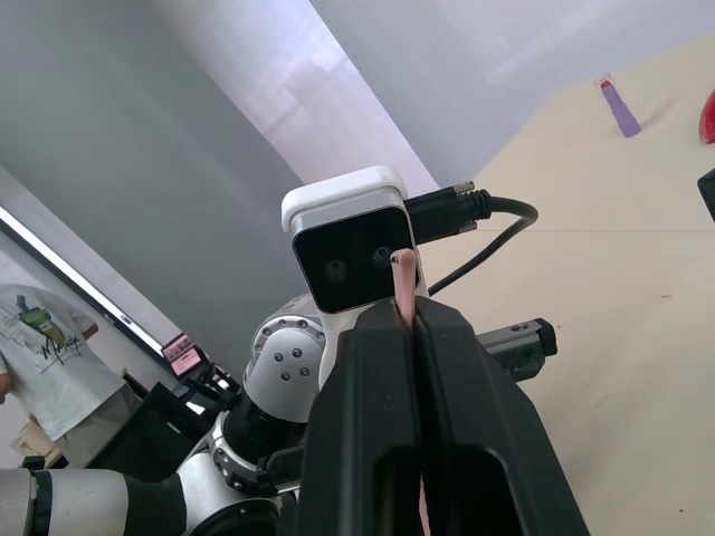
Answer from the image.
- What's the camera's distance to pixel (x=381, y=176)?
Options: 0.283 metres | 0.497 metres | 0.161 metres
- 0.161 metres
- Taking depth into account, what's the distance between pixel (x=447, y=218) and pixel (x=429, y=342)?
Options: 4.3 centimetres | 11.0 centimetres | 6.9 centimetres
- 11.0 centimetres
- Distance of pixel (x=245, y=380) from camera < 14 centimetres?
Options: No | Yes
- No
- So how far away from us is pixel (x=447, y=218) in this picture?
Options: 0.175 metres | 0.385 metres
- 0.175 metres
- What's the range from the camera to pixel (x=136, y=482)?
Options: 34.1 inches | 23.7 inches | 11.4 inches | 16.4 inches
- 11.4 inches
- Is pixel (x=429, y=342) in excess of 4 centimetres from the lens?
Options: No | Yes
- Yes
